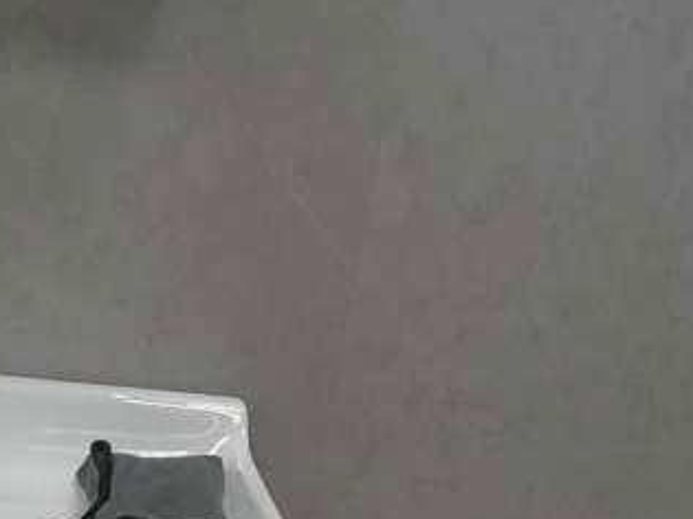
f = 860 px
> Note to self: check how much farther the spot at pixel 573,346 is from the camera than the spot at pixel 194,348. In millimetres, please.
107mm
> What's the range from the camera to the spot at pixel 278,348? In millimetres, please.
704mm
> Taking depth into account, what's the distance between the spot at pixel 194,348 and the spot at pixel 471,75? In millimetres, please.
309mm
> In three-dimensional space, how far apart are the spot at pixel 278,348 and the spot at pixel 104,119? In millimetres, please.
228mm
> distance camera the spot at pixel 566,295
In millimetres, please.
780mm
> Depth reading at the spot at pixel 452,60? In millimetres, please.
713mm
> For this image, determine the depth of the spot at pixel 471,75. In millimetres, please.
721mm
